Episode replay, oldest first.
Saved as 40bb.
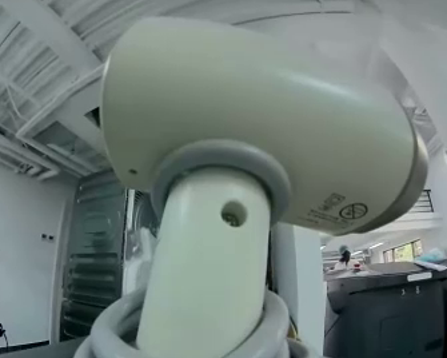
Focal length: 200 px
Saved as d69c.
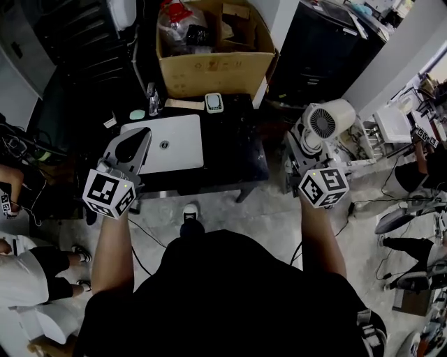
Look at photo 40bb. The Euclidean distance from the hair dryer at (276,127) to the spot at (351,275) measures 0.951m.
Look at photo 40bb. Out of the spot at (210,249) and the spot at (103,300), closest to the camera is the spot at (210,249).
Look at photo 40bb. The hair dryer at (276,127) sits 0.084m from the camera.
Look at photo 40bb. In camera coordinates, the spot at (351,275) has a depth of 0.755m.
